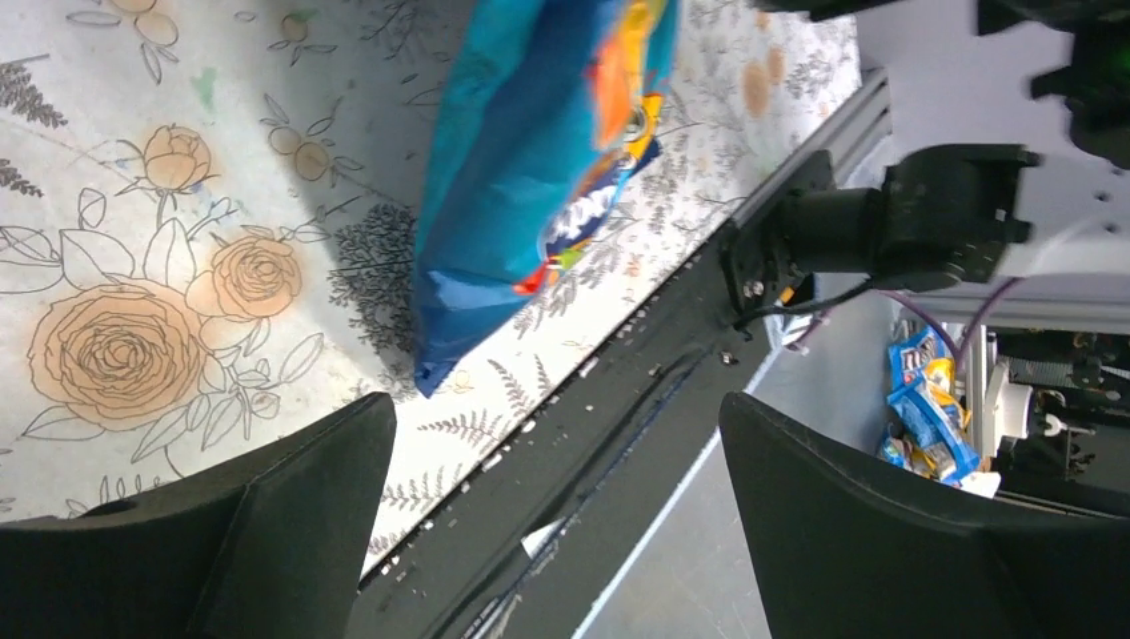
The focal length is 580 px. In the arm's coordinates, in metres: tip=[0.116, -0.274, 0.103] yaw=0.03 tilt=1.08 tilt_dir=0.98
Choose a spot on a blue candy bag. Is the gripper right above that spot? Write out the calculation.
Blue candy bag: at (555, 89)
Where the gripper would land: (375, 361)
Error right in the picture ≈ -0.010 m (measured parallel to the ground, though from here the point appears right of the landing spot)
Error up in the picture ≈ 0.074 m
Picture right, in the arm's axes = (cos(yaw), sin(yaw)) = (cos(0.03), sin(0.03)) = (1.000, 0.030)
Picture up, in the arm's axes = (-sin(yaw), cos(yaw)) = (-0.030, 1.000)
Move = error right × picture right + error up × picture up = -0.010 × (1.000, 0.030) + 0.074 × (-0.030, 1.000) = (-0.012, 0.074) m
Goal = tip + move = (0.116, -0.274) + (-0.012, 0.074) = (0.104, -0.200) m
Distance to move = √((-0.012)² + 0.074²) = 0.075 m
Lined up (within 0.02 m)? 0.075 ≥ 0.02, so no
